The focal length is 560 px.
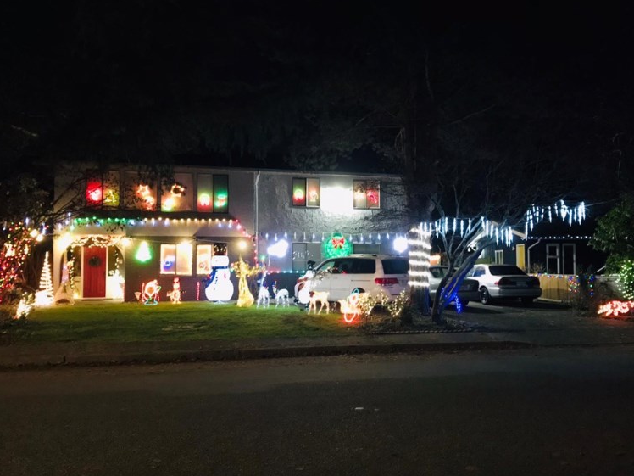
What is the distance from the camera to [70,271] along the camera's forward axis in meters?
20.9

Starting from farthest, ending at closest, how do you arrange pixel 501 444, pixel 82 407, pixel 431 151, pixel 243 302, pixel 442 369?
pixel 243 302 > pixel 431 151 > pixel 442 369 > pixel 82 407 > pixel 501 444

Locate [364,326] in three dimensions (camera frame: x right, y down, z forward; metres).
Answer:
(1.12, 2.06, 13.09)

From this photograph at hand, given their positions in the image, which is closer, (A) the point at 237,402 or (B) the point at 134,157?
(A) the point at 237,402

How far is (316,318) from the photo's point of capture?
49.8ft

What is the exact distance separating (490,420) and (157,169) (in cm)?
1161

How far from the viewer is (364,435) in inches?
216

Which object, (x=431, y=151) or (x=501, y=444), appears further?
(x=431, y=151)

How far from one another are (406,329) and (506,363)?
3.64m

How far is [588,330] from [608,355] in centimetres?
301

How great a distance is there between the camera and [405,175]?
49.2ft

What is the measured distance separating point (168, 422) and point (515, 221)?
10.7 meters

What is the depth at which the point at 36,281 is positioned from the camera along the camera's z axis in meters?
20.6

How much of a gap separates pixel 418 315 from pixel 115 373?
8142 millimetres

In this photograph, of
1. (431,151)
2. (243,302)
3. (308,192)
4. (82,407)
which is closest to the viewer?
(82,407)

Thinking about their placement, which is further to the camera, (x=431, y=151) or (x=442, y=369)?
(x=431, y=151)

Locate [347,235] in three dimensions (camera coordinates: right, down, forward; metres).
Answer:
(1.22, -0.10, 22.79)

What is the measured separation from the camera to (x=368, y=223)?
884 inches

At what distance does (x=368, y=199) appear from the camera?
75.9ft

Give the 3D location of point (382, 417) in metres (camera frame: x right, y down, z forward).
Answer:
(0.72, 1.96, 6.11)

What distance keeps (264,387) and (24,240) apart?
8033mm

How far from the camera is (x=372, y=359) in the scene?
33.3ft

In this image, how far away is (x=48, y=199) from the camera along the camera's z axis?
19.1 m
